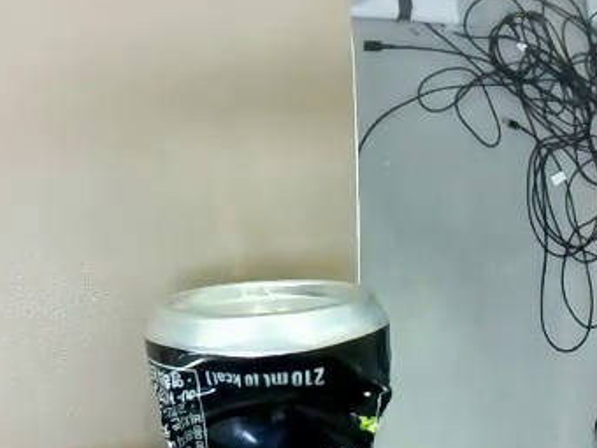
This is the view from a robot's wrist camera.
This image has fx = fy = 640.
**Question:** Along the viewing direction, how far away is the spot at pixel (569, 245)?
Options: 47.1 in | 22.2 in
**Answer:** 47.1 in

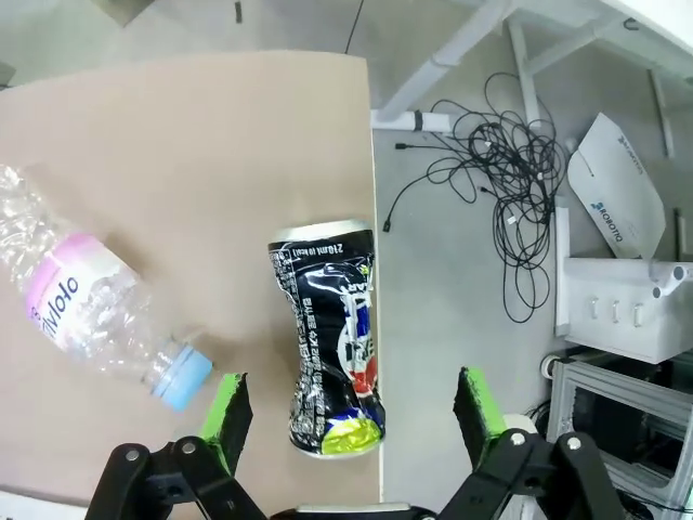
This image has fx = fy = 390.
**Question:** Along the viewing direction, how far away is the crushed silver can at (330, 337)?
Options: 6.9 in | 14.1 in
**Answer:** 6.9 in

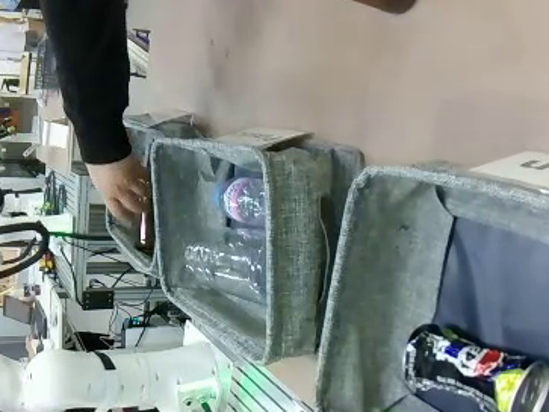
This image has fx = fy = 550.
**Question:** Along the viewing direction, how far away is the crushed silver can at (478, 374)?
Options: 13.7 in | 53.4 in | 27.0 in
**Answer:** 13.7 in

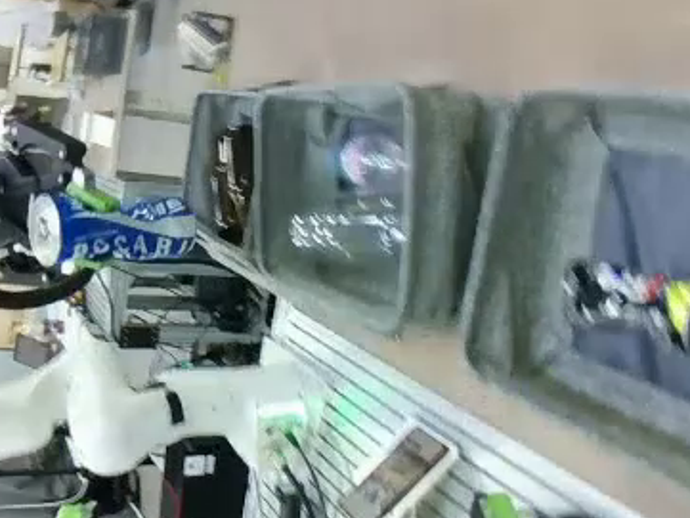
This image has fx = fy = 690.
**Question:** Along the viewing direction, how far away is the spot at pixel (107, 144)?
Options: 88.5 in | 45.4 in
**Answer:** 88.5 in

